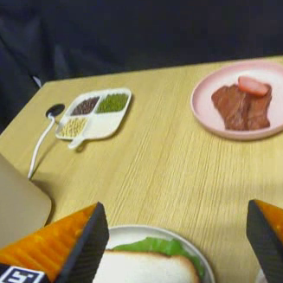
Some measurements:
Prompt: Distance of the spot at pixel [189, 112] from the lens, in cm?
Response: Estimated at 52.3 cm.

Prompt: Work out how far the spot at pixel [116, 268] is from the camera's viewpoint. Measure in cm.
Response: Maybe 31.5 cm.

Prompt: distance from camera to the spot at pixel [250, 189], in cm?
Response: The spot at pixel [250, 189] sits about 36.0 cm away.

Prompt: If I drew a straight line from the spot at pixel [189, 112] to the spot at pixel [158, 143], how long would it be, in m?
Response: About 0.097 m apart.

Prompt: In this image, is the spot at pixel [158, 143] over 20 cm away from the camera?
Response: yes

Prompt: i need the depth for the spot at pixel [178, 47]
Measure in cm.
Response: Around 73.0 cm.

